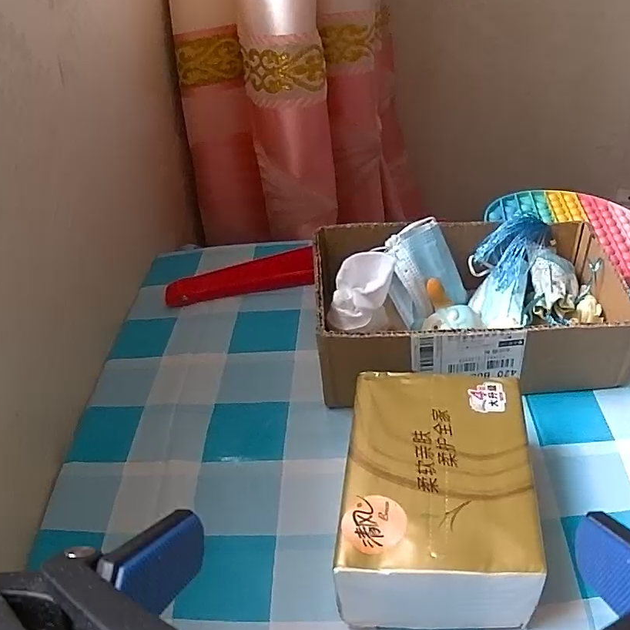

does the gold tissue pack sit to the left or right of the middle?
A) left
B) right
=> B) right
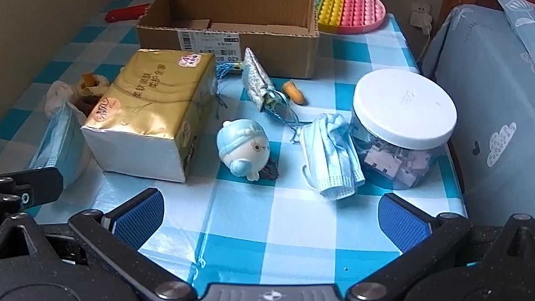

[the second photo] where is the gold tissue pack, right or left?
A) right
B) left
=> B) left
